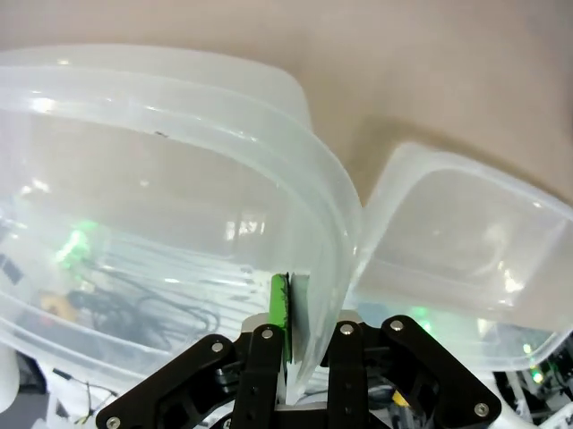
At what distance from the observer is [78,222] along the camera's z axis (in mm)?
332

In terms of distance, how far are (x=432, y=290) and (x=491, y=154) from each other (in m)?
0.185

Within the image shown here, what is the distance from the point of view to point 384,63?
0.252 meters

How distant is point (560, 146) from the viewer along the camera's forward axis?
0.881 feet

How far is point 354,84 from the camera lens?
0.869ft

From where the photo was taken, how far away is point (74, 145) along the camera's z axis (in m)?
0.291

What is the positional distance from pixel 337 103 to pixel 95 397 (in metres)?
0.888

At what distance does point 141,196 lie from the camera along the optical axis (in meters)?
0.318

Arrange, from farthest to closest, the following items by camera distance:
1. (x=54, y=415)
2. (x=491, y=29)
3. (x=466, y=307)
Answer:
(x=54, y=415) > (x=466, y=307) > (x=491, y=29)

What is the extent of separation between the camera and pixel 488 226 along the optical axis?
32.7cm

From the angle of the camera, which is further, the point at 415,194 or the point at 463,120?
the point at 415,194

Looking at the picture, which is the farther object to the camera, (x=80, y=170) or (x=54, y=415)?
(x=54, y=415)

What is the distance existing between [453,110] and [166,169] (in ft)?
0.932

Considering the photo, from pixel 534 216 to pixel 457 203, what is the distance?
0.121m

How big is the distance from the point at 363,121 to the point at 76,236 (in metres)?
0.348

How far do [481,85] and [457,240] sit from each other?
0.575ft

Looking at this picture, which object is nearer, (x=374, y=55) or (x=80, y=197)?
(x=374, y=55)

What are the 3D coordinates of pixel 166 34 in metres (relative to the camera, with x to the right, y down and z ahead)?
(-0.109, -0.169, 0.247)

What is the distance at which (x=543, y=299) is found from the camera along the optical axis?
0.384m

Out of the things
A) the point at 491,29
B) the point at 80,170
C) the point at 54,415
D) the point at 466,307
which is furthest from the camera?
the point at 54,415

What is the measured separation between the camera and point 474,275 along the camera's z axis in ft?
1.192

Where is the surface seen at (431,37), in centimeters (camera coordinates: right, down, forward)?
(12.8, -16.3, 23.5)

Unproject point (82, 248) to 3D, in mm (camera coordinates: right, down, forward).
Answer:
(-252, 34, 346)
